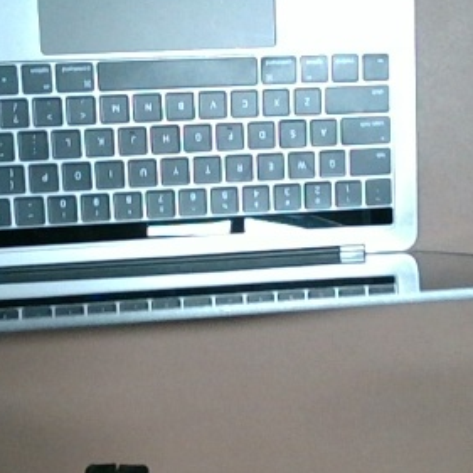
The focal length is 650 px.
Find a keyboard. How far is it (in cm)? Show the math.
Position in the image: (64, 142)
Opposite edges: (152, 60), (159, 221)
Size in pixels = sqrt((159 - 152)^2 + (221 - 60)^2) = 161 px
Real size ≈ 9.1 cm
Depth = focal length * real size / size in pixels = 650 * 9.1 / 161 = 36.7 cm
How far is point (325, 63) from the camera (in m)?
0.379
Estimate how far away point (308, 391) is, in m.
0.405
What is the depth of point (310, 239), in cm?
38.9
